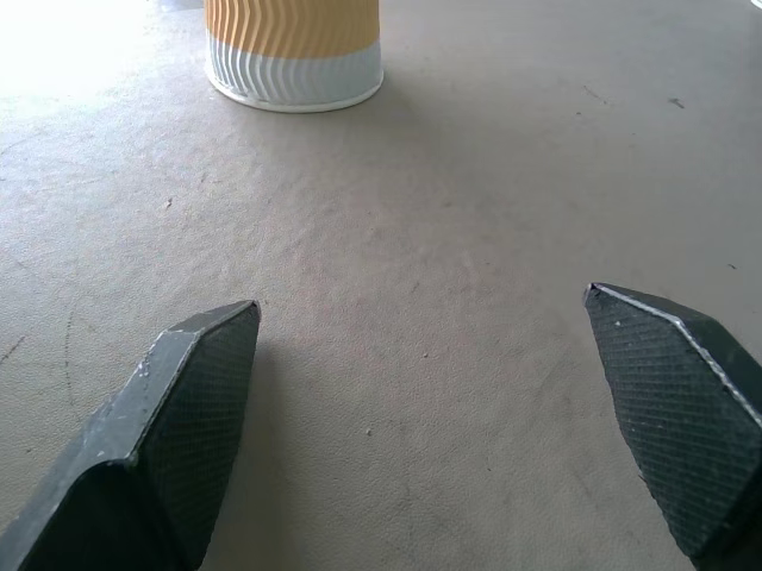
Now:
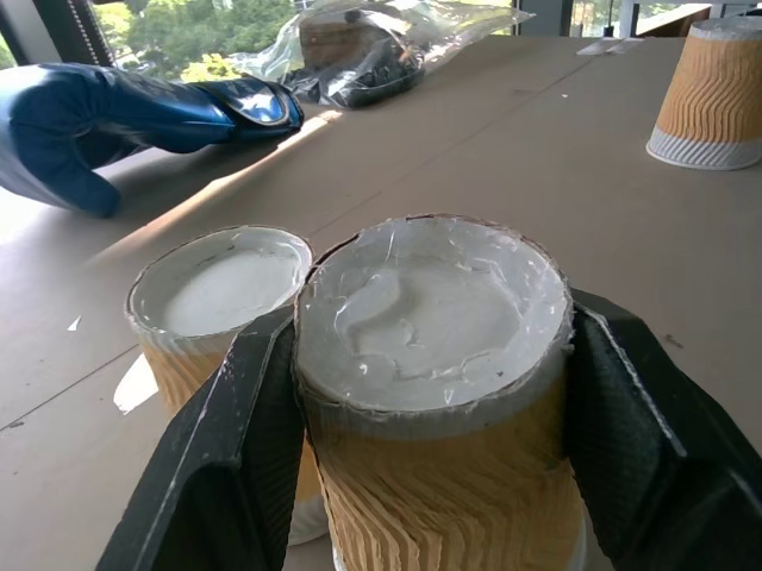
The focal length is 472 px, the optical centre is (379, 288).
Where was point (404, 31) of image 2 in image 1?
out of view
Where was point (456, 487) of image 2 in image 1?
moved
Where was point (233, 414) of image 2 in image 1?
on the gripper
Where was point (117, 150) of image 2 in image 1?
out of view
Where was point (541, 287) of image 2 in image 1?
moved
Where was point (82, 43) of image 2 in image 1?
out of view
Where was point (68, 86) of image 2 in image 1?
out of view
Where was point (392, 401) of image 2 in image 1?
out of view
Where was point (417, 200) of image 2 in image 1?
out of view
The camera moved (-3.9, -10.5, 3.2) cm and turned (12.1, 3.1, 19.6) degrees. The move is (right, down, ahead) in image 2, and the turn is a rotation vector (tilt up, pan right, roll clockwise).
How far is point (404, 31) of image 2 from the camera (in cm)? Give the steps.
Same point in image 1: out of view, so can't triangulate
Estimated depth ~ 57.3 cm
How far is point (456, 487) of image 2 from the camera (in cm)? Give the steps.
Same point in image 1: it moved, so can't triangulate
Estimated depth ~ 7.3 cm
